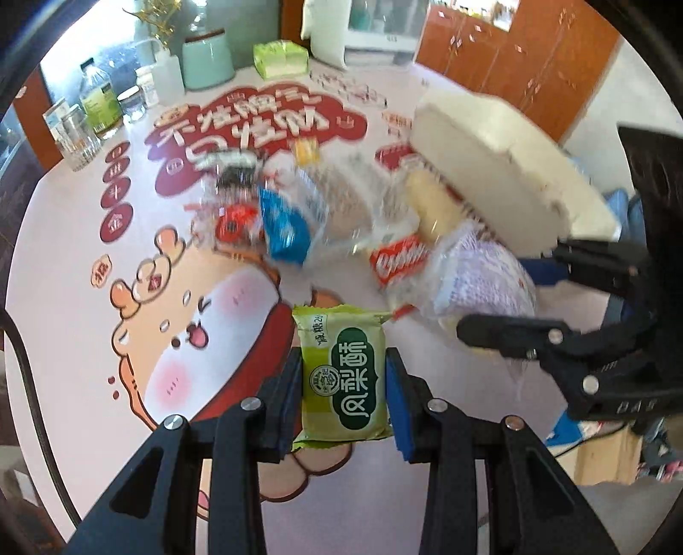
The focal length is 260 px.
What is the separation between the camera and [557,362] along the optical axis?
0.071 m

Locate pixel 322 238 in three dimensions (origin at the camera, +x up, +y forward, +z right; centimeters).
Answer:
(4.0, 20.3, -1.4)

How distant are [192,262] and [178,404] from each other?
0.126 meters

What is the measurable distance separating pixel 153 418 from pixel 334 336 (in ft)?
0.575

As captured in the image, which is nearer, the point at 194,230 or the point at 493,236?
the point at 194,230

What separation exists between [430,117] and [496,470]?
0.337 meters

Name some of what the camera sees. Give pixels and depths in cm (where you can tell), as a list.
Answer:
- teal canister (209, 59)
- red cookie packet (401, 260): 22.1 cm
- printed tablecloth (179, 308): 19.5 cm
- purple-print packet (482, 278): 11.2 cm
- white box (504, 170): 21.1 cm
- wrapped bread roll (431, 205): 23.4 cm

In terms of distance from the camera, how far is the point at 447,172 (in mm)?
289

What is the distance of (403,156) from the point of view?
0.314m

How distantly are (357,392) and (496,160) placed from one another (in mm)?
259

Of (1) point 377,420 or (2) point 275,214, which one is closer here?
(1) point 377,420

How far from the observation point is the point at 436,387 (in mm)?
194

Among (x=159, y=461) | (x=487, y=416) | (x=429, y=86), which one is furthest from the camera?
(x=429, y=86)

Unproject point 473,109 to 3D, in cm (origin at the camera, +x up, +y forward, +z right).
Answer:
(29.8, 31.9, 22.2)

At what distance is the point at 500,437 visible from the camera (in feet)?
0.200

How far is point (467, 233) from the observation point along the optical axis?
12.8 centimetres

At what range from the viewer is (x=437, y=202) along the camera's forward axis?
23.9 centimetres

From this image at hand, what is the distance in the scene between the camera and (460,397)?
0.630 ft
